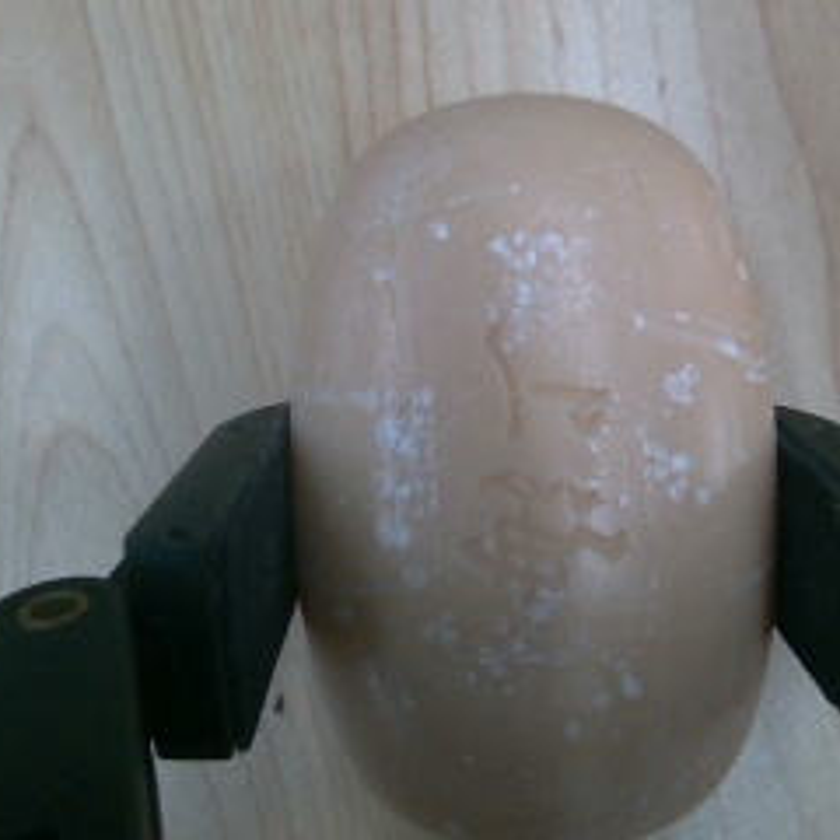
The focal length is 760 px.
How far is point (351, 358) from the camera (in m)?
0.08
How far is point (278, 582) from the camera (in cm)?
8.2
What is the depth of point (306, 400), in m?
0.08
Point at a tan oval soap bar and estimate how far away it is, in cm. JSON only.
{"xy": [533, 432], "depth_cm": 7.2}
